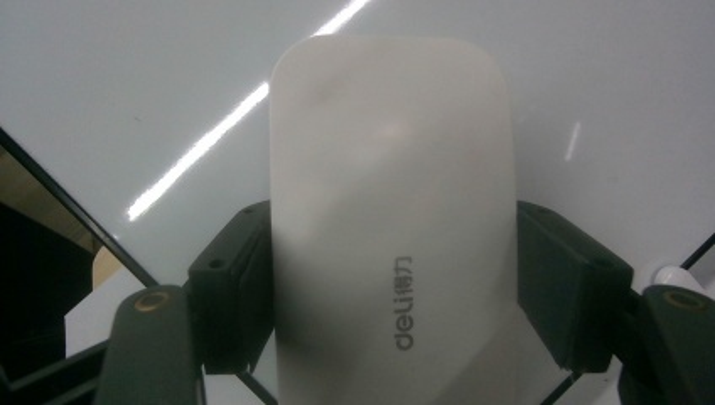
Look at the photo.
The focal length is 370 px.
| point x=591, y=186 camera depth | 127 mm |
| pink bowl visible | no |
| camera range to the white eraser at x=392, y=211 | 90 mm |
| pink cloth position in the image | not in the image |
